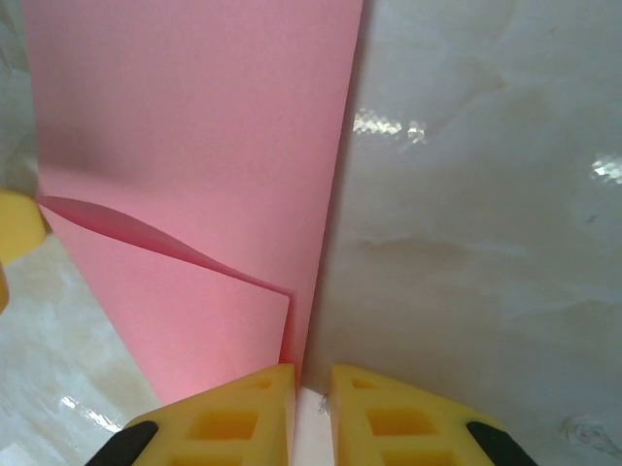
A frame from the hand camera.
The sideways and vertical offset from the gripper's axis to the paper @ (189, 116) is 3 cm left and 6 cm up.
